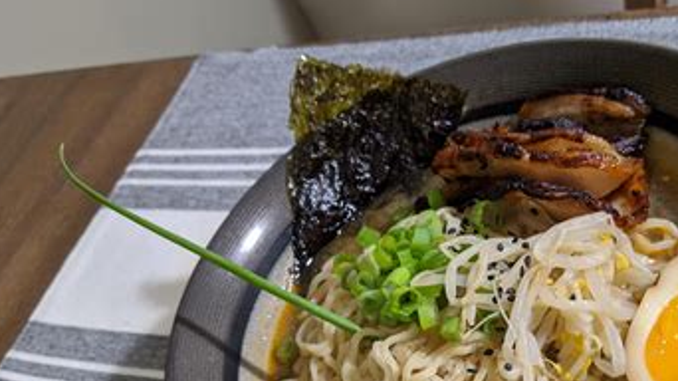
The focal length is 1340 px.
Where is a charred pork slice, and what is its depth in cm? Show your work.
Location: (536, 159)
Edges: (439, 151), (641, 165)
Size in the image = √((641 - 439)² + (165 - 151)²) = 202 px
Real size ≈ 6.6 cm
Distance from the camera = focal length · real size / size in the image = 1340 · 6.6 / 202 = 43.8 cm
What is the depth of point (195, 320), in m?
0.430
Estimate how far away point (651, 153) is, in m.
0.451
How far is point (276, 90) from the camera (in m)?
0.597
